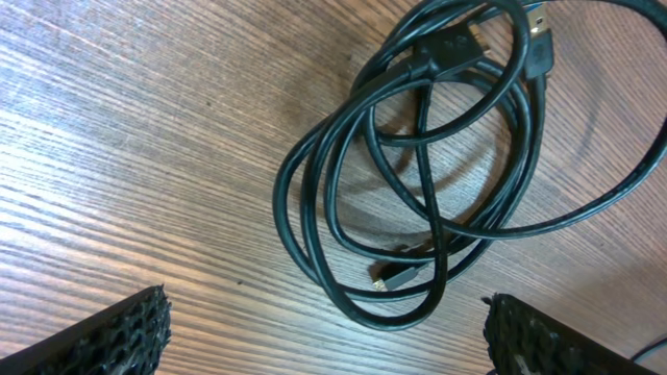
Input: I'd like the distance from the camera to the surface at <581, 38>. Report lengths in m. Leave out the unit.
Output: 0.165
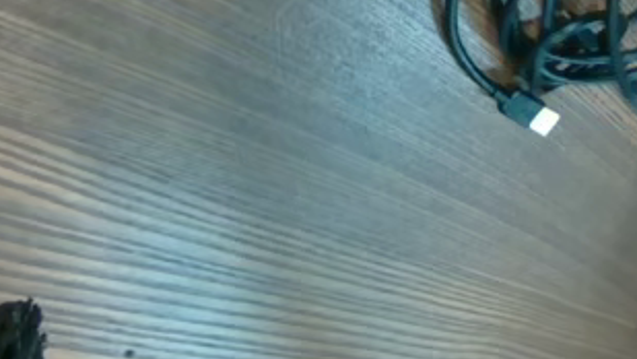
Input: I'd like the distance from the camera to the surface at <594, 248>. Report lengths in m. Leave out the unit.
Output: 0.455
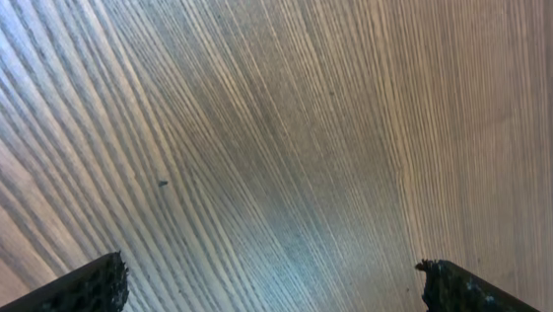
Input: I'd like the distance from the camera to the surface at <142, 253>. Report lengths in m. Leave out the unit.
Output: 0.193
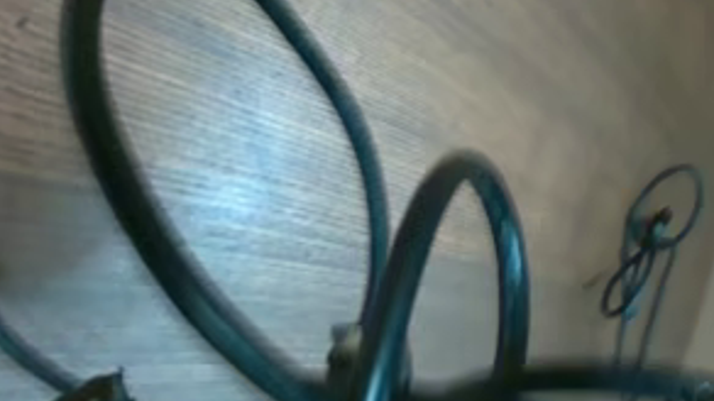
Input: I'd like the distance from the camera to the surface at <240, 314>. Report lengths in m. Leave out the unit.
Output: 0.319
